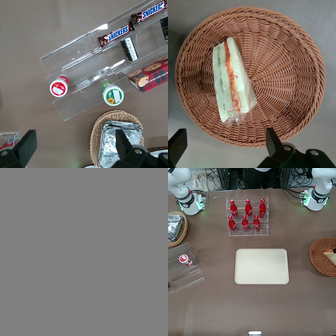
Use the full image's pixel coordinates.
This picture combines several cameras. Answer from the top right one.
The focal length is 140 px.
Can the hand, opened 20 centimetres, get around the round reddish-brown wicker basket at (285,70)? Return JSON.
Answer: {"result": false}
